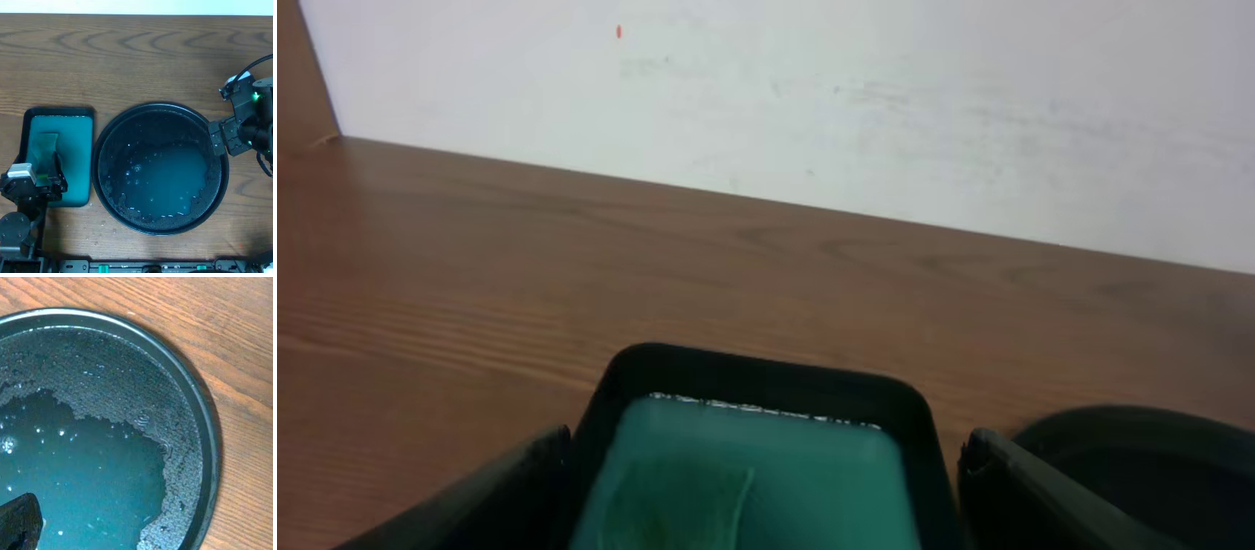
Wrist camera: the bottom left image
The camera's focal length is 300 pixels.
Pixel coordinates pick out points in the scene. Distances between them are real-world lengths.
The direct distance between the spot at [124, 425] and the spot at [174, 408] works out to 0.062m.
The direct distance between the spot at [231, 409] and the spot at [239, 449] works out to 0.050m.
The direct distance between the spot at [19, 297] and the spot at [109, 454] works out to 0.233m.
